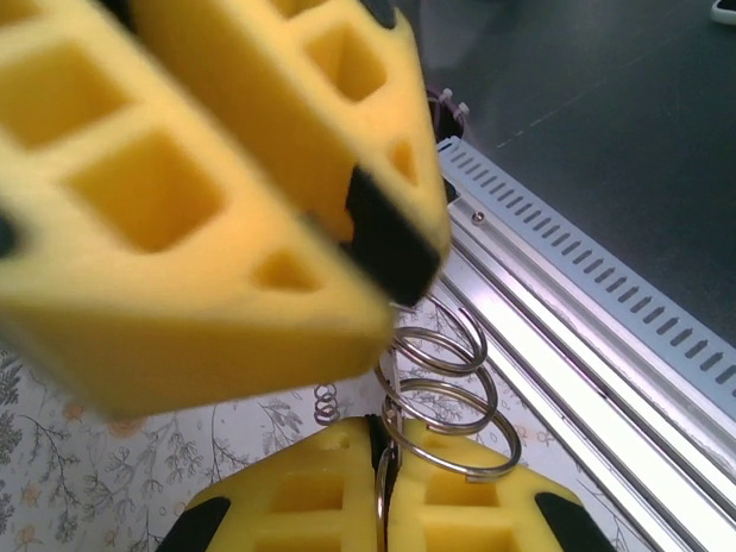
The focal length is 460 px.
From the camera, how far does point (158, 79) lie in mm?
46

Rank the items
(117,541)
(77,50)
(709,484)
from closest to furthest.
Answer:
(77,50) → (709,484) → (117,541)

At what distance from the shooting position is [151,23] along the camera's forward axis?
0.062 metres

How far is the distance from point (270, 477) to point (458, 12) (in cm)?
62.7

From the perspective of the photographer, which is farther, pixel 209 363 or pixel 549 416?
pixel 549 416

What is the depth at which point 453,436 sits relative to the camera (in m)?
0.083

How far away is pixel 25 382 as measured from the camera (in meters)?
0.422

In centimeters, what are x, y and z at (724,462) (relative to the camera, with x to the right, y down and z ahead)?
(21.1, 11.0, 26.9)

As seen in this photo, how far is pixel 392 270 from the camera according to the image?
6.2 centimetres

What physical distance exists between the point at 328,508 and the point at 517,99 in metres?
0.474

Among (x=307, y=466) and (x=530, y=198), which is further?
(x=530, y=198)

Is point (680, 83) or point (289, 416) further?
point (680, 83)

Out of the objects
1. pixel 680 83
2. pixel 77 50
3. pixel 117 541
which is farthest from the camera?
pixel 680 83

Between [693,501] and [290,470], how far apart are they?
0.967 feet

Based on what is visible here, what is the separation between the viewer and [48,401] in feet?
1.329

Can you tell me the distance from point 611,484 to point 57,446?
41.5cm

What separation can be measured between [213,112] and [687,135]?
0.457 m

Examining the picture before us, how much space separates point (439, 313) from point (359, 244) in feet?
1.002

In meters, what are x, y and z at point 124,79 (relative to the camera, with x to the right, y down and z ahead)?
(-0.023, -0.019, 0.044)

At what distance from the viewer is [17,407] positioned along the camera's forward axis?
41.0cm

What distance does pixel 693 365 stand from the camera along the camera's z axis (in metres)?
0.300

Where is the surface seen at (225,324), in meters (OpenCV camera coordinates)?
(-0.013, 0.004, 0.041)

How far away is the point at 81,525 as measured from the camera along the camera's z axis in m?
0.340
